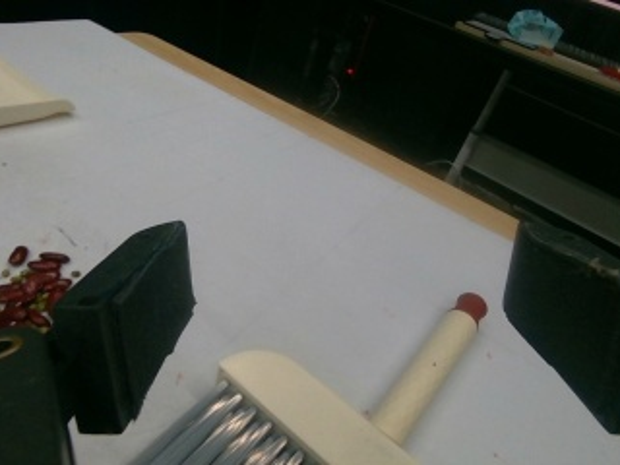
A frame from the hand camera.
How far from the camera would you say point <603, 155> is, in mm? 1417mm
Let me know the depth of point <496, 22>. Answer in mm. 1242mm
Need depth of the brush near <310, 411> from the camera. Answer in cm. 19.6cm
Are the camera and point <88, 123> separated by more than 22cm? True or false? true
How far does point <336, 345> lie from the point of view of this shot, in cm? 26.1cm
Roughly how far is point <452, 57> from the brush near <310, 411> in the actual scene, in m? 1.703m
